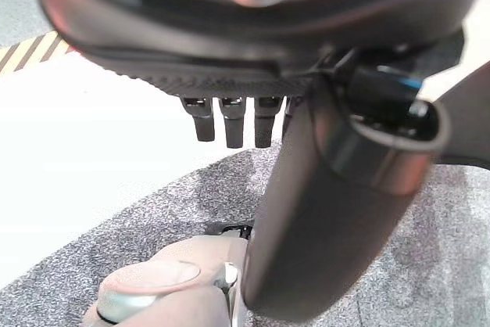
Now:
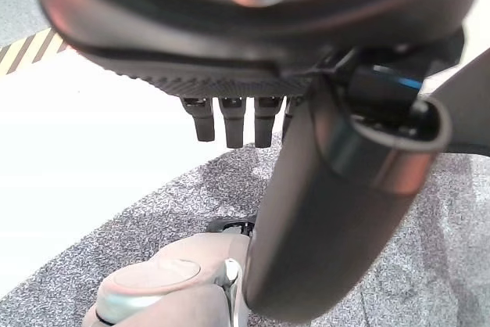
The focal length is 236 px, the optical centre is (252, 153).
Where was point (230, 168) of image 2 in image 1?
[230, 172]
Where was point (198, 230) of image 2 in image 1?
[196, 232]
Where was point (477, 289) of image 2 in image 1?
[472, 302]
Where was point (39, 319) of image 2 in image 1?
[31, 317]
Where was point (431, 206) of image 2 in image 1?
[427, 217]
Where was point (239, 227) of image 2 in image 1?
[238, 230]
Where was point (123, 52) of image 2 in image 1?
on the gripper
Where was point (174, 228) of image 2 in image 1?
[173, 229]
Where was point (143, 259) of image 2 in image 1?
[140, 259]
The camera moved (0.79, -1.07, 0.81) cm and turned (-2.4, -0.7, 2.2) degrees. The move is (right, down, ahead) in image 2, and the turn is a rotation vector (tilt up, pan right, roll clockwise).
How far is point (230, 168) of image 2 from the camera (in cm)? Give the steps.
Match in image 1: (230, 172)
Lens distortion: small
Without the rotation = (230, 172) rotated by (2.4, 0.7, -2.2) degrees = (234, 163)
Shift in y = 163 - 168 = -5 px, too small to triangulate
Depth by eye ≈ 47.6 cm
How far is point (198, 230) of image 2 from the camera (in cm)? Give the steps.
Match in image 1: (196, 232)
Lens distortion: small
Without the rotation = (196, 232) rotated by (2.4, 0.7, -2.2) degrees = (203, 223)
Shift in y = 223 - 230 = -7 px, too small to triangulate
Depth by eye ≈ 44.8 cm
